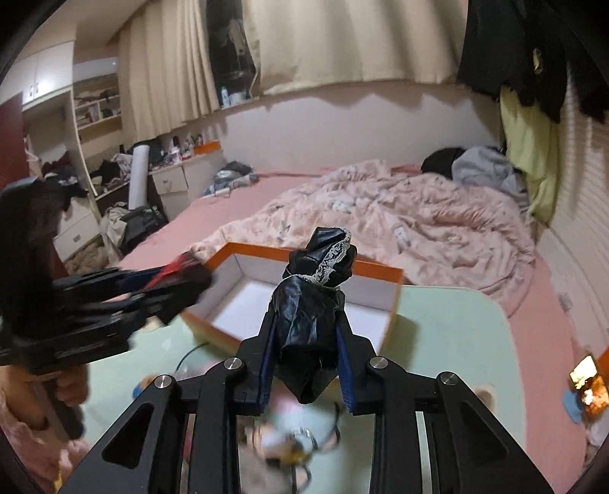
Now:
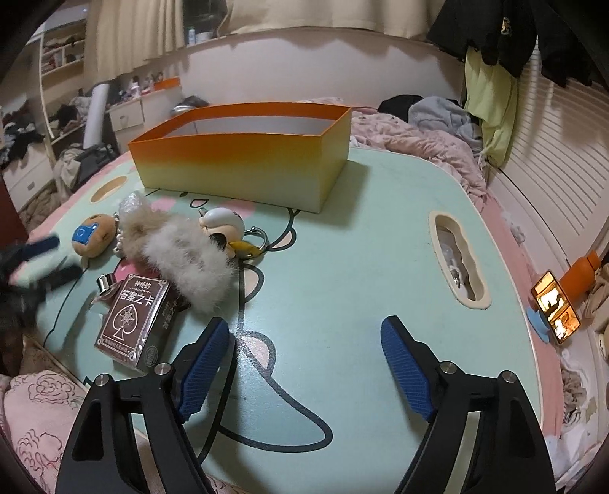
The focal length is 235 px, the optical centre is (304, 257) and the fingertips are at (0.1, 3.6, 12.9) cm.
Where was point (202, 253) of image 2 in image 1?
[263, 476]
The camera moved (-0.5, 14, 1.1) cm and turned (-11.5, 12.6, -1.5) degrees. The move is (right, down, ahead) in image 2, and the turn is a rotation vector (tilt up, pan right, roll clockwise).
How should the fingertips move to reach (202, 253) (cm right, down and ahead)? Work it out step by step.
In image 1: (263, 476)
Lens distortion: too large to triangulate
Depth by eye: about 12.2 cm
Right of the camera: about -5.7 cm
Down from the camera: about -0.2 cm
From the fingertips = (right, down, depth) - fingertips = (-5.7, -0.2, 12.2) - (0.1, 3.6, 12.9) = (-5.8, -3.8, -0.7) cm
Between the fingers? no
